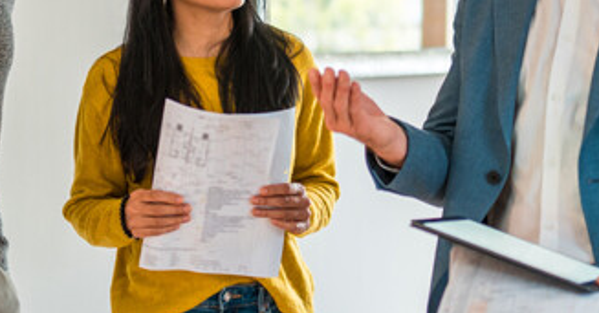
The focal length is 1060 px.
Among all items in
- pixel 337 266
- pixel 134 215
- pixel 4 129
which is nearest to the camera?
pixel 134 215

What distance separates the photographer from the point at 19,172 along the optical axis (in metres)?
2.43

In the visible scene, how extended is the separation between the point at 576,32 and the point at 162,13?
0.82 metres

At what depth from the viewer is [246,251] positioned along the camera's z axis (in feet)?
6.32

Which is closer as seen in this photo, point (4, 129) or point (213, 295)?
point (213, 295)

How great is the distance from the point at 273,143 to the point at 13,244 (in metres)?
0.82

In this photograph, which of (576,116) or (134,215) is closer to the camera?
(576,116)

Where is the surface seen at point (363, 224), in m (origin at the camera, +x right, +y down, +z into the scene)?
(0.21, 0.22, 3.52)

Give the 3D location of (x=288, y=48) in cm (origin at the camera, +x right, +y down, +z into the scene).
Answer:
(-2, -22, 214)

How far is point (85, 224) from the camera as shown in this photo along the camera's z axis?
1.94m

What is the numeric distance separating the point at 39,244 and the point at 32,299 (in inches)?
5.2

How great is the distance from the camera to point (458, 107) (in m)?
1.71

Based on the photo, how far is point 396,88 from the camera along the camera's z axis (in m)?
3.73

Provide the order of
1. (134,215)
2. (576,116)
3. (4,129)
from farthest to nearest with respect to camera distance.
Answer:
(4,129) > (134,215) > (576,116)

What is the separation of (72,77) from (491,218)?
1.27 m

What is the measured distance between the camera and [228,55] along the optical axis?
206cm

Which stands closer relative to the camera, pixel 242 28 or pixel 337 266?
pixel 242 28

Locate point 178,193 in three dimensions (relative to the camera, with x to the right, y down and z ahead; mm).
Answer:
(-221, 67, 1921)

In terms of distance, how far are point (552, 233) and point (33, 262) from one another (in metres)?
1.36

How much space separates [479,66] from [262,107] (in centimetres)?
50

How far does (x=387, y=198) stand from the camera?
143 inches

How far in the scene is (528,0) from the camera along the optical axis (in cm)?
162

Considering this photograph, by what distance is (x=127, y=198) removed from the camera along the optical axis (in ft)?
6.40
